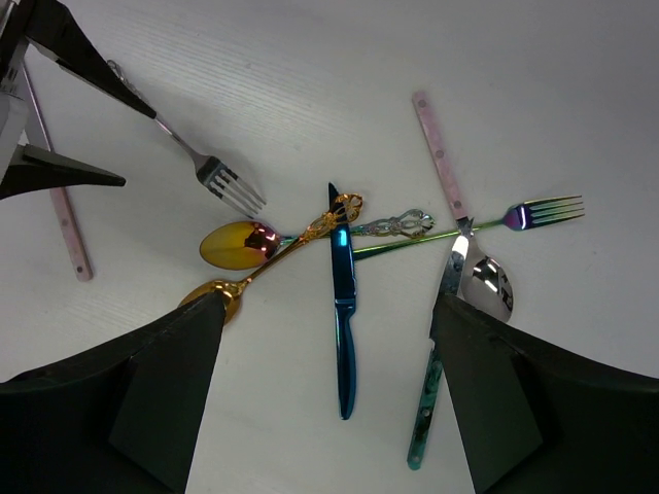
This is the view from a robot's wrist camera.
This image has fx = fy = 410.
- So that the arms' paths don't cross, which object should the right-hand arm in the image handle, the iridescent fork located at [539, 213] or the pink handle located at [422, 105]?
= the iridescent fork
- During a right-to-left gripper sweep in the camera's view, is the ornate silver fork located at [216, 175] reached after or before the gripper's present spot?
= after
- Would taping a card over the right half of the image leave the ornate silver fork located at [216, 175] mostly uncovered?
= yes
- Starting above the iridescent fork located at [539, 213], does the gripper need to move right in the image to reach the pink handle?
= no
- If fog creeps into the image from the bottom edge, which of the iridescent fork located at [539, 213] or the pink handle is swallowed first?
= the iridescent fork
